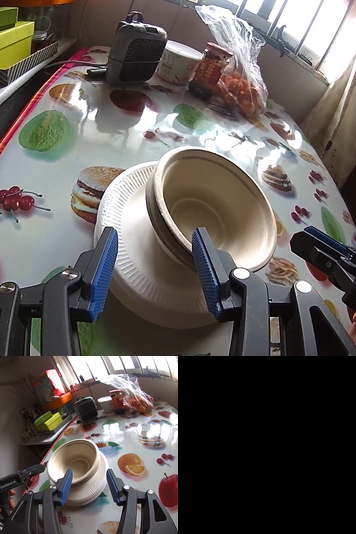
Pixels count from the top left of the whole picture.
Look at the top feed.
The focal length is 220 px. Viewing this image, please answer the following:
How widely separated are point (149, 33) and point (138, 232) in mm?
344

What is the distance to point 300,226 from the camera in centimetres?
32.6

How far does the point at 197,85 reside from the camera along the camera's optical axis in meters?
0.477

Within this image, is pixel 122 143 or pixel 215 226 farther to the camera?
pixel 122 143

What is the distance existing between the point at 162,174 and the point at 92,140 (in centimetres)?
15.6

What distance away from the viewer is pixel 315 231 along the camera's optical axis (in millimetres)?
187

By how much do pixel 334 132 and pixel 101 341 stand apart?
2.744 feet

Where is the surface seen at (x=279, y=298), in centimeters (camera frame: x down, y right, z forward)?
(4.7, 4.2, 6.8)

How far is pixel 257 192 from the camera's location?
22.0 cm

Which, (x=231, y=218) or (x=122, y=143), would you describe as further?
(x=122, y=143)

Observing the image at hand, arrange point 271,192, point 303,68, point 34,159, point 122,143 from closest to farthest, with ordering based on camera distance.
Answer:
point 34,159
point 122,143
point 271,192
point 303,68

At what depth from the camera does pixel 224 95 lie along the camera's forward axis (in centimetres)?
51.4

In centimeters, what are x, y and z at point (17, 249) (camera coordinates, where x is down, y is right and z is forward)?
(6.8, -14.6, 15.1)

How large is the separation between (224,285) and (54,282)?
0.213 ft

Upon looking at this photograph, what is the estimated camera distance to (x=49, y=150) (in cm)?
23.6

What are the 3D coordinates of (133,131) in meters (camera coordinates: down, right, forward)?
(-0.070, -0.066, 0.317)

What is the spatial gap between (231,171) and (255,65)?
1.530 ft

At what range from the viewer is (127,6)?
0.517 meters

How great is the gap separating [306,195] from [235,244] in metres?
0.290

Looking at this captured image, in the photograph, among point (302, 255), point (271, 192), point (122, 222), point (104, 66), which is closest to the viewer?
point (302, 255)

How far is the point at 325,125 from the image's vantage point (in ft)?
2.461

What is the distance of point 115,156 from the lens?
27.3 centimetres
